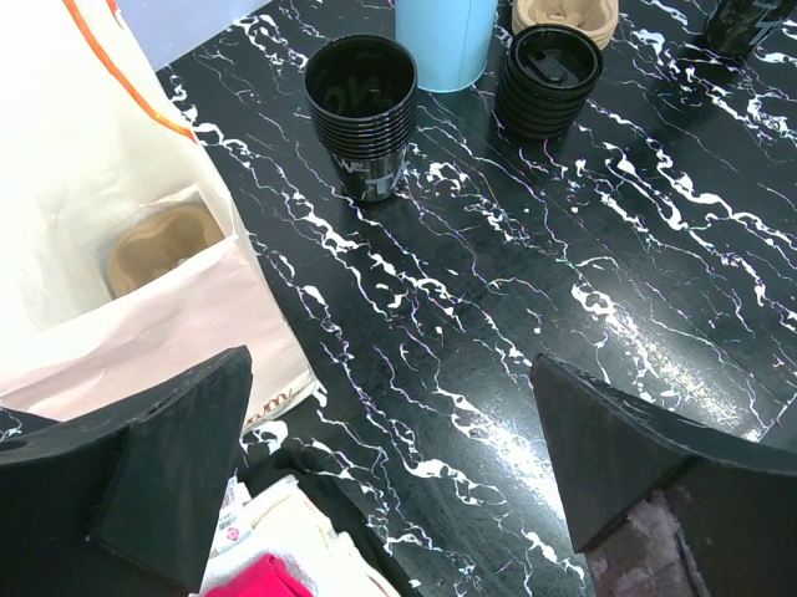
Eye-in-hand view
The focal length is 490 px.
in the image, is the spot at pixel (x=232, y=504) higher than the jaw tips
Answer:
no
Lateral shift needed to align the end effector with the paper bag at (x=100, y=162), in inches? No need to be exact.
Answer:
left 9
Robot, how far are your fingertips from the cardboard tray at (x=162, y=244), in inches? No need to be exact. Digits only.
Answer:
15
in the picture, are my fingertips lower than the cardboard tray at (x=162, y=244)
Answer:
yes
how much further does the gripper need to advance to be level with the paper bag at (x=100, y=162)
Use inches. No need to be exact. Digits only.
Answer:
9
